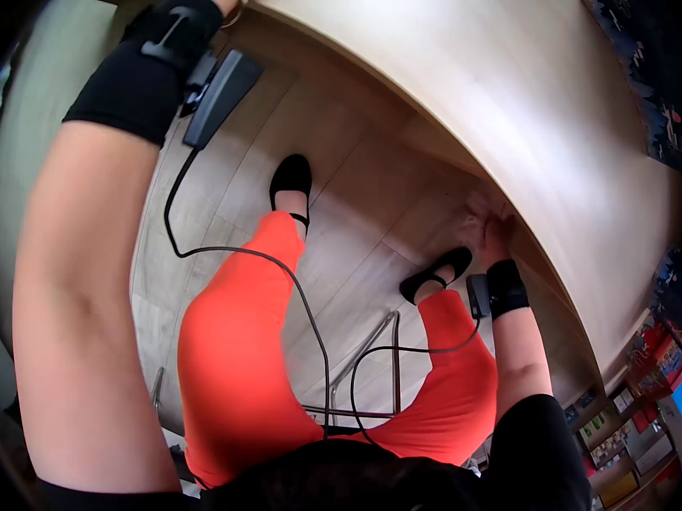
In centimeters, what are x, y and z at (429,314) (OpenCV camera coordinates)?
(21.3, 14.4, 59.5)

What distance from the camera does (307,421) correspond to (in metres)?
0.301

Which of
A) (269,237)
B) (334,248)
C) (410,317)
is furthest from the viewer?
(410,317)

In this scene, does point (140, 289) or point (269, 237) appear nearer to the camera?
point (269, 237)

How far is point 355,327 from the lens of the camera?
81.9 centimetres

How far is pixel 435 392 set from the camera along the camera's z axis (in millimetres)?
414

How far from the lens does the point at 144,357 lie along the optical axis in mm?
875

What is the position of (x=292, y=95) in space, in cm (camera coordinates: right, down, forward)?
(-10.7, -34.1, 47.5)

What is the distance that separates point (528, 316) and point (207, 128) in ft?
1.436

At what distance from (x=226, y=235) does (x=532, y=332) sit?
69.1 cm

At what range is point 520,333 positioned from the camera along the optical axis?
0.301m

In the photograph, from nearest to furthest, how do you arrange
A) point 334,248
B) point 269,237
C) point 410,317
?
point 269,237, point 334,248, point 410,317

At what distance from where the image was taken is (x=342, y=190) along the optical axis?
2.011ft

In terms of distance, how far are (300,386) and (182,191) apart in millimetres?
838

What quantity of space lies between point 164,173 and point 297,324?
23.57 inches

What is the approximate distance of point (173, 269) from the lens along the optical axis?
2.183 ft

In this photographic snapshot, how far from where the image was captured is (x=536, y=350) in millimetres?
277

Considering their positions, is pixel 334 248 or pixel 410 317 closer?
pixel 334 248

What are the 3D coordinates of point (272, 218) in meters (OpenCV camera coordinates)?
(-0.121, -0.065, 0.449)

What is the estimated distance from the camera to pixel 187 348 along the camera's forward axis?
21.1cm

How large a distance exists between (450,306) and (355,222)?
31.0 cm

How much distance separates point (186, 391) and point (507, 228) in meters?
0.552
